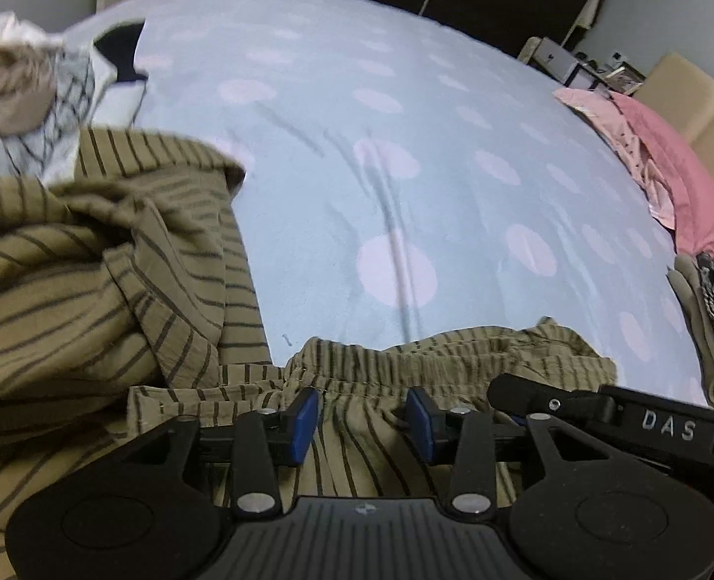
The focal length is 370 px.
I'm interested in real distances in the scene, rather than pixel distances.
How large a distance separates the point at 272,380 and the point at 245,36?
58.9 centimetres

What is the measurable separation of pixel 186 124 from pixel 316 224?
18.3 cm

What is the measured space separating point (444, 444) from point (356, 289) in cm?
17.0

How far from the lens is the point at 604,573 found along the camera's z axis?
0.032 m

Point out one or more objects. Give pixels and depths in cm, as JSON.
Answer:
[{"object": "bed", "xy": [411, 153], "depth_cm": 38.6}]

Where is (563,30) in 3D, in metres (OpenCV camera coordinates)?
(1.211, -1.571, 1.515)

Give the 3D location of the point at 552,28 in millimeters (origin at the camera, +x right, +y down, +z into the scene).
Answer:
(1137, -1569, 1525)

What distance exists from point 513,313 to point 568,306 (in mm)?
85

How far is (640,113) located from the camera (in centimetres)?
74.9

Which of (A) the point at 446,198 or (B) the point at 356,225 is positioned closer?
(B) the point at 356,225

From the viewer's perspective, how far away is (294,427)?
99 mm

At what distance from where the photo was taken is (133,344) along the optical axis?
0.398 feet

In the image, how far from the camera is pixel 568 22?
1464 millimetres

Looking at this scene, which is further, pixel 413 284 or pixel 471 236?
pixel 471 236

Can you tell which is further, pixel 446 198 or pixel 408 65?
pixel 408 65

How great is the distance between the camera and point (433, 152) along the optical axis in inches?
15.86

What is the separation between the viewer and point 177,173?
19.2 centimetres

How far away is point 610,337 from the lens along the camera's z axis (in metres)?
0.321
